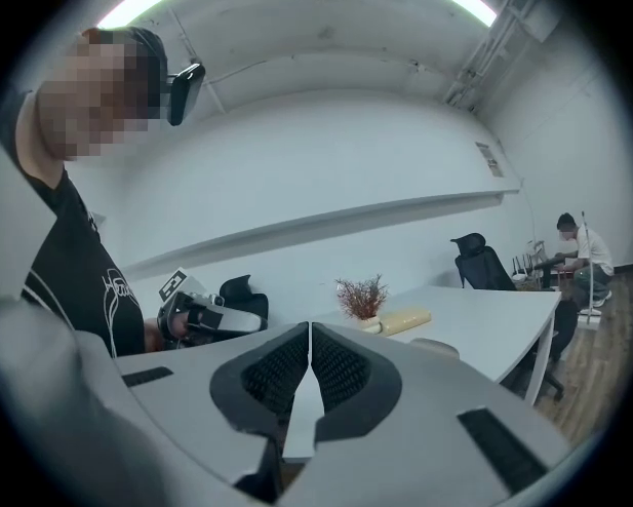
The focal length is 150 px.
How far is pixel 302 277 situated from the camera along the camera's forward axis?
1.161 meters

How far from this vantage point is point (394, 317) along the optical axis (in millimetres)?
634

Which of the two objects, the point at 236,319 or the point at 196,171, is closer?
the point at 236,319

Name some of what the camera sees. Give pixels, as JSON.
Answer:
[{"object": "case", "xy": [434, 347]}]

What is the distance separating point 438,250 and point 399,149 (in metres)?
0.980

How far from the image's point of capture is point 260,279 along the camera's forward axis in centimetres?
115.6

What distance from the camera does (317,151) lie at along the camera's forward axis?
3.785 feet

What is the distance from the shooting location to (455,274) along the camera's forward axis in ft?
3.789

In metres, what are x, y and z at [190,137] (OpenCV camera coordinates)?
(-1.447, -1.342, 1.204)

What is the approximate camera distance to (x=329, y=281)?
1159mm

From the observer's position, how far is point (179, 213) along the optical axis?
1.099 m

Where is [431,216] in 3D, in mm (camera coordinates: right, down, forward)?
(1058, -337, 1224)

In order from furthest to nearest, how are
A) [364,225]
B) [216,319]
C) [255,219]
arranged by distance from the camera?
1. [364,225]
2. [255,219]
3. [216,319]

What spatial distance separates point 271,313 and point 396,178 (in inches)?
58.07

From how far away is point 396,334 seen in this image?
0.568m

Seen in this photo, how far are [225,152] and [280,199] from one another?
0.808 m

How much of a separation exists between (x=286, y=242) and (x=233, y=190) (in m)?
0.624

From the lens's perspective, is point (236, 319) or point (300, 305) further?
point (300, 305)
